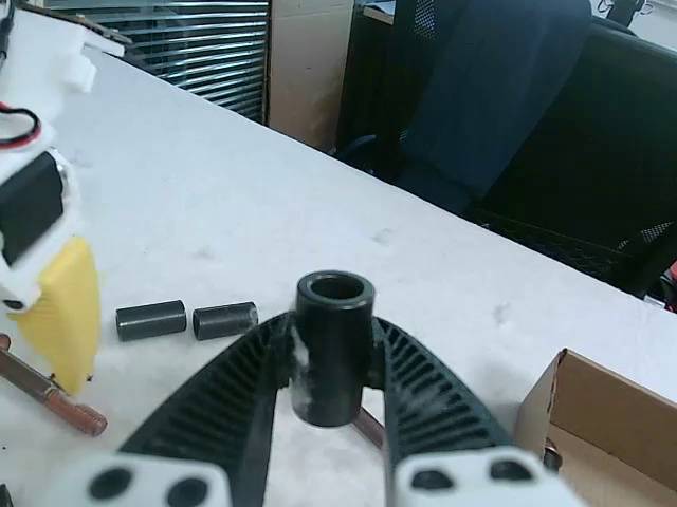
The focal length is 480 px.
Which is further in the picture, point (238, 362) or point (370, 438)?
point (370, 438)

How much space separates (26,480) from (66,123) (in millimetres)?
329

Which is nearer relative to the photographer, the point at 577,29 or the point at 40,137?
the point at 40,137

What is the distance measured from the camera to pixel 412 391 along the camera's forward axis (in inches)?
3.91

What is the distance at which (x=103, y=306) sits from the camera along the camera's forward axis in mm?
263

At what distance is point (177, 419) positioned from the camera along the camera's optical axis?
89 mm

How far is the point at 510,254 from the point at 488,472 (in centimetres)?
36.2

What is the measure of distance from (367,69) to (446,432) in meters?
1.43

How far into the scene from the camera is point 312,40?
114.5 centimetres

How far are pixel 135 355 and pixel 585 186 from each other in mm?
499

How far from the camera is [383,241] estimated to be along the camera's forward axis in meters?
0.39

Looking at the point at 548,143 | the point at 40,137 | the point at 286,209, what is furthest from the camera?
the point at 548,143

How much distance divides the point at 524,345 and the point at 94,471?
0.976 ft

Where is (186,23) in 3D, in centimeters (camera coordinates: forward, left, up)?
(84.5, 28.6, 40.6)

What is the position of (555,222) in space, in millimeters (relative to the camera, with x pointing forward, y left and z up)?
(586, -253, 39)

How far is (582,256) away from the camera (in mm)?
611

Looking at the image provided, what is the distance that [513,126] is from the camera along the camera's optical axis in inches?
17.23

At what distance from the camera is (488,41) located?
0.42 metres

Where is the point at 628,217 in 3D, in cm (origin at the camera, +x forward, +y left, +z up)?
(55.9, -32.7, 4.3)

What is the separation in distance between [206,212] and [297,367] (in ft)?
0.87

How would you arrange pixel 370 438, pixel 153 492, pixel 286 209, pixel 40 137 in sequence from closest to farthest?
1. pixel 153 492
2. pixel 40 137
3. pixel 370 438
4. pixel 286 209

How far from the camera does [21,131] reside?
0.14 meters

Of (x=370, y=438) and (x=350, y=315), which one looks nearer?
(x=350, y=315)
